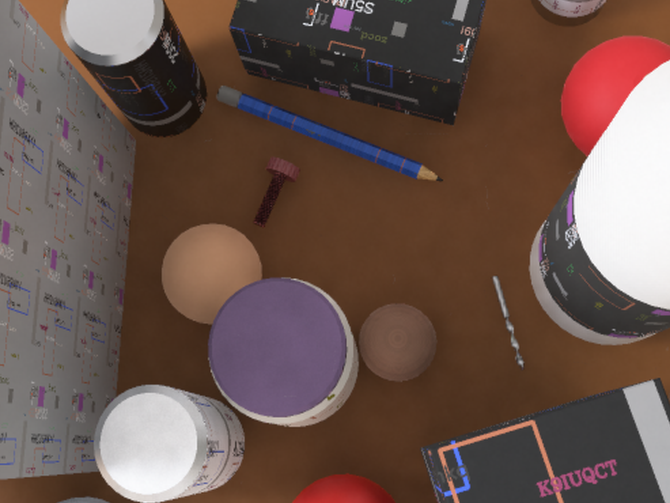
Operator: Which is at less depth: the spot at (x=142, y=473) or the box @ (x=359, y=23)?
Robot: the spot at (x=142, y=473)
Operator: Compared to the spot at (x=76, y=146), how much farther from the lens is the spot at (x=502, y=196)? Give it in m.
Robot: 0.102 m
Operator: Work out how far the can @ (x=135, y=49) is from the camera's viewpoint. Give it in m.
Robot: 0.517 m
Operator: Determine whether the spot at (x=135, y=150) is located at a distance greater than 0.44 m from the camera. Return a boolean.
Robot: true
